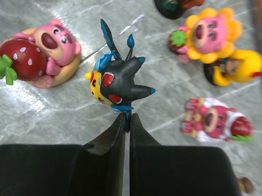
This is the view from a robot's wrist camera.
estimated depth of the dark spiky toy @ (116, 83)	11.8 cm
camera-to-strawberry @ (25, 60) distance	11.0 cm
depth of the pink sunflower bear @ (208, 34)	15.9 cm
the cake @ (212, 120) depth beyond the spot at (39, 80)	3.5 cm
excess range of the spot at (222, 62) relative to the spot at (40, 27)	6.5 cm
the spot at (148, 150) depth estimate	3.3 cm
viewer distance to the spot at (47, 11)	16.0 cm
